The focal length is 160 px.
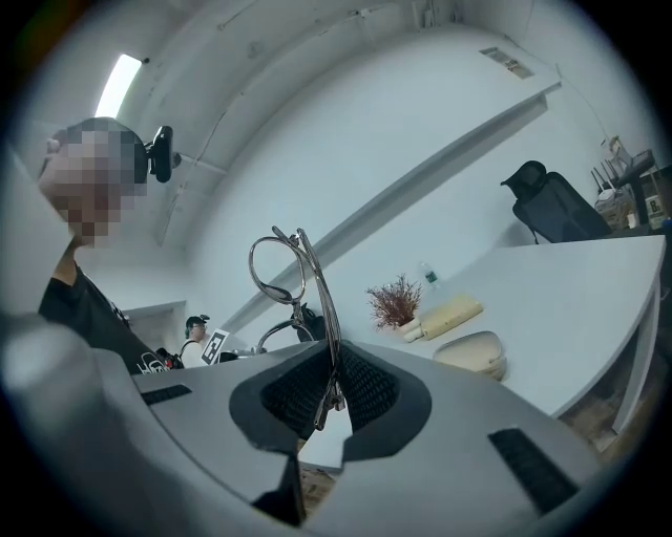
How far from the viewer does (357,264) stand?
3.858 ft

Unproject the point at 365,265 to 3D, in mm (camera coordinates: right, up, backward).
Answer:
(226, -5, -1151)

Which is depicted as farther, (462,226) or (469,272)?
(462,226)

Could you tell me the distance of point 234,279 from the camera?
1.552m

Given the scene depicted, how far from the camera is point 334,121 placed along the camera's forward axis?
40.34 inches

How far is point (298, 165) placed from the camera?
1.166 metres

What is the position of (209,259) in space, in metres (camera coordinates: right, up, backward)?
(-1.655, 0.074, -1.775)

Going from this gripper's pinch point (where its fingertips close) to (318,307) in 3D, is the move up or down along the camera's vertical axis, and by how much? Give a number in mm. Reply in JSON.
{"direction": "down", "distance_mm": 310}

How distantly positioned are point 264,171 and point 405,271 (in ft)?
5.000

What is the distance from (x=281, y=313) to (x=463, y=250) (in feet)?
5.255

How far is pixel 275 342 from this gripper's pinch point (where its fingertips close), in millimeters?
1751

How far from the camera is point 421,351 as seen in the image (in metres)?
0.457

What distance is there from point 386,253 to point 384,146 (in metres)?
0.746

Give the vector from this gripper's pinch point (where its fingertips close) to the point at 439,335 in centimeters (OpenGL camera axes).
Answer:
(37.2, -19.2, -36.5)

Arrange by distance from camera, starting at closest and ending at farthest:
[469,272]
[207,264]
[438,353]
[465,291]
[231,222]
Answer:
[438,353] < [465,291] < [469,272] < [231,222] < [207,264]

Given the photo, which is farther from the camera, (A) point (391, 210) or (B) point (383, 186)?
(A) point (391, 210)

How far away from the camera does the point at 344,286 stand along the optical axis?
1.225m

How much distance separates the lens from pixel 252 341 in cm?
170.5

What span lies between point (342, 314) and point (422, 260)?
72.4 centimetres

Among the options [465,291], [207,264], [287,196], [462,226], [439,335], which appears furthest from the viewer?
[207,264]

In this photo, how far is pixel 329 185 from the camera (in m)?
1.075

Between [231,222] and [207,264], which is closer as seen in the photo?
[231,222]

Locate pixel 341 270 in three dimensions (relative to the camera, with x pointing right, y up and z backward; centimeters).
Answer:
(5.1, -3.8, -122.9)

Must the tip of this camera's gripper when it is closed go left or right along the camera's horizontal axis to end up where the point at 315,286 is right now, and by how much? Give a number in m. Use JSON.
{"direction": "left", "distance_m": 0.159}

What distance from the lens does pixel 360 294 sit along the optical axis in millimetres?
1178

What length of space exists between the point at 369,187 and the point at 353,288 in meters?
0.736

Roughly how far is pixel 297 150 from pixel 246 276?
4.165ft
